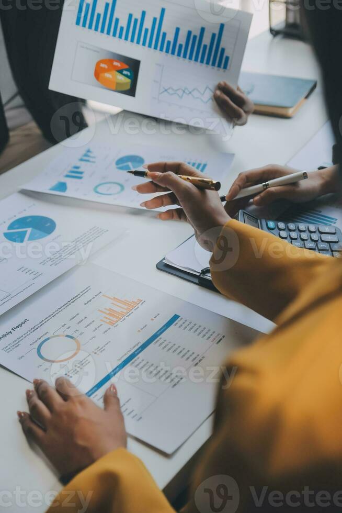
(1) Pick the farther one: the paper document at (113, 168) or the black clipboard.
Solution: The paper document
(2) how far away is the gold pen at (191, 179) from the camera in this shot
I need it in cm.
Solution: About 94.5 centimetres
(3) distance camera the blue notebook cover
I need it in cm.
Solution: About 133.8 centimetres
(4) camera to the spot at (289, 381) distance pls
I need it in cm.
Solution: About 66.7 centimetres
(5) Which has the larger depth value, the spot at (265, 405) or the spot at (211, 66)?
Solution: The spot at (211, 66)
